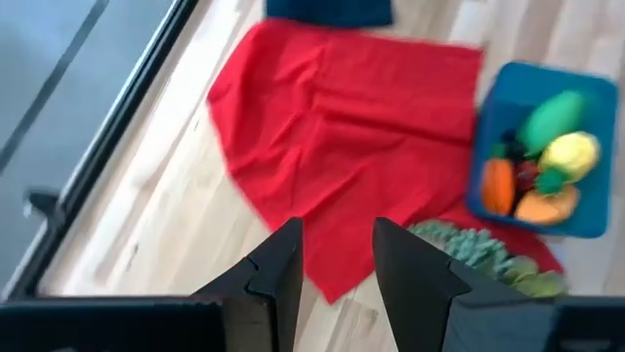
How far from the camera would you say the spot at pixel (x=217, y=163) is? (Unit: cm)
Depth: 46.1 centimeters.

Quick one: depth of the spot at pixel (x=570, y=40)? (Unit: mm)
Roughly 434 millimeters from the viewpoint.

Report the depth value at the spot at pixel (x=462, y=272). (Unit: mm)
Looks like 68 millimeters.

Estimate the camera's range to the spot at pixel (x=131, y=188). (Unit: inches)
Around 18.5 inches.

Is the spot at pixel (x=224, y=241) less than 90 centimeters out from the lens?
yes

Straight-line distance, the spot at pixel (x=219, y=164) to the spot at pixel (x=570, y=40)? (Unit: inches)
20.6 inches or so.

